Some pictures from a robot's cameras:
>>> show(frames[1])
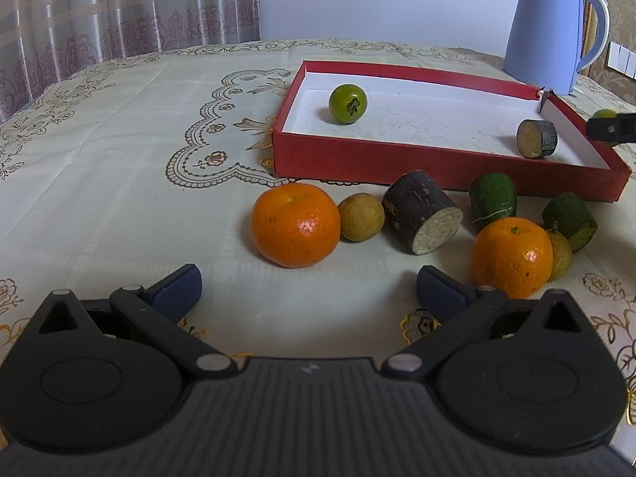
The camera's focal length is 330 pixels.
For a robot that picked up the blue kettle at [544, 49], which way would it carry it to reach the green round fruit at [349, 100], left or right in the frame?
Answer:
Left.
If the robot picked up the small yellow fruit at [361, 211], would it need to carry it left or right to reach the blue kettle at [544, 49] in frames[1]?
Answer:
Right.
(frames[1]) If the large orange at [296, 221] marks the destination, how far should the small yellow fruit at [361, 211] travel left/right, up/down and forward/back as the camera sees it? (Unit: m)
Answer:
Left: 0.03 meters, down: 0.00 meters, back: 0.02 meters.
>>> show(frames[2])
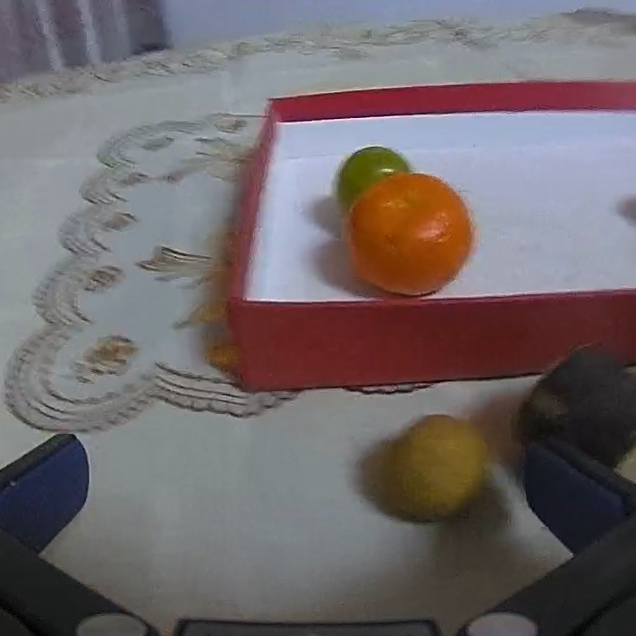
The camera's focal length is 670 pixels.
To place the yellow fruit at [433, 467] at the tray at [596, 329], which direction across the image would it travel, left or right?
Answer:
Right.
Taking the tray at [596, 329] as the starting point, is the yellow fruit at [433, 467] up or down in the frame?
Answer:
Down.
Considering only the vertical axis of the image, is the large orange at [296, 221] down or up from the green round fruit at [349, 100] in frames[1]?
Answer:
Down.
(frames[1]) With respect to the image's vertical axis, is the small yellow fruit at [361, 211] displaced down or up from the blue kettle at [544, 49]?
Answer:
Down.
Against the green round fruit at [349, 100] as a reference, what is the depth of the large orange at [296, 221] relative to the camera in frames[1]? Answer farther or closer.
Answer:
Closer.
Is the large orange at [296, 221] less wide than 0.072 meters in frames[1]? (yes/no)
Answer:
Yes.
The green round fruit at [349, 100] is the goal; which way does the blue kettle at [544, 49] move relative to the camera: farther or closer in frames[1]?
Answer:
Closer.
